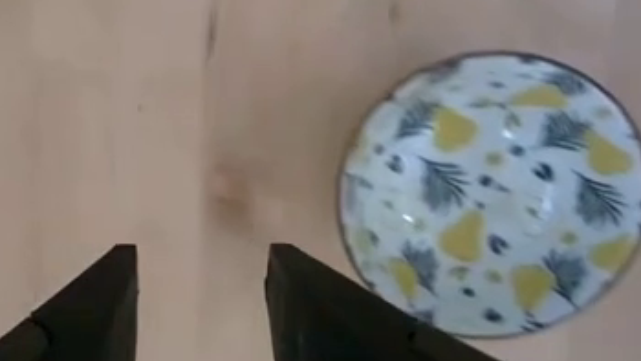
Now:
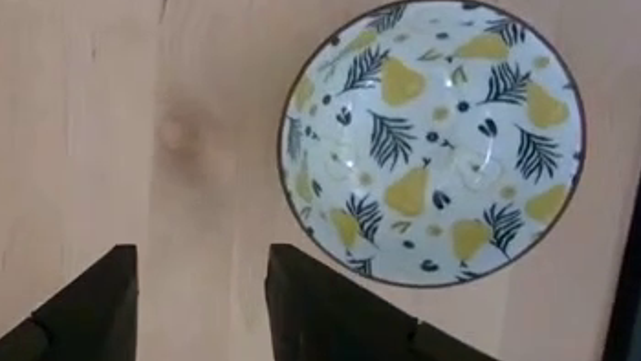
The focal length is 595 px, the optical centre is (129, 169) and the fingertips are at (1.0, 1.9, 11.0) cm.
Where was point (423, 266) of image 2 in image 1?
[486, 316]
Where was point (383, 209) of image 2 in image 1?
[439, 255]
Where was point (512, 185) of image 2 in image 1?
[573, 231]
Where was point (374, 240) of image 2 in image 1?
[433, 289]
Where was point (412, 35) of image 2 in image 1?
[466, 86]
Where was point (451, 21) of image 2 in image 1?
[507, 73]
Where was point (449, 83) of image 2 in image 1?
[503, 129]
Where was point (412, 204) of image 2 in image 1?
[468, 248]
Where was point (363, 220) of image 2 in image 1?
[421, 268]
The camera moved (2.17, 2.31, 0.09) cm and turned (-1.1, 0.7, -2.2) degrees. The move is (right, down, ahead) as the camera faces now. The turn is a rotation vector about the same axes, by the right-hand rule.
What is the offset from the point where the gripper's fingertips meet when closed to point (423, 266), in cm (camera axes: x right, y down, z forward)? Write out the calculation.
Same point in image 1: (486, 316)
Lens distortion: small
With the camera's turn undone = (486, 316) rotated by (1.1, -0.7, 2.2) degrees = (469, 316)
Shift in y = 316 - 266 = 50 px
Pixels from centre = 316 - 169 = 147 px
Depth = (focal length * move down - pixels from centre * move ahead) / shift = (595 * 2.31 - 147 * 0.09) / 50 = (1374.45 - 13.23) / 50 = 1361.22 / 50 = 27.2 cm
Right of the camera ≈ 13.6 cm
Down from the camera ≈ 4.5 cm
From the fingertips = (right, down, depth) - fingertips = (13.6, 4.5, 27.2) - (1.0, 1.9, 11.0) = (12.6, 2.6, 16.2) cm
Would the fingertips close on that exact spot? no
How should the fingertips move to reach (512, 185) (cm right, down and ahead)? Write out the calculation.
Same point in image 1: (573, 231)
Lens distortion: small
With the camera's turn undone = (573, 231) rotated by (1.1, -0.7, 2.2) degrees = (558, 236)
Shift in y = 236 - 185 = 51 px
Pixels from centre = 236 - 169 = 67 px
Depth = (focal length * move down - pixels from centre * move ahead) / shift = (595 * 2.31 - 67 * 0.09) / 51 = (1374.45 - 6.03) / 51 = 1368.42 / 51 = 26.8 cm
Right of the camera ≈ 17.5 cm
Down from the camera ≈ 0.8 cm
From the fingertips = (right, down, depth) - fingertips = (17.5, 0.8, 26.8) - (1.0, 1.9, 11.0) = (16.5, -1.1, 15.8) cm
Would the fingertips close on that exact spot? no
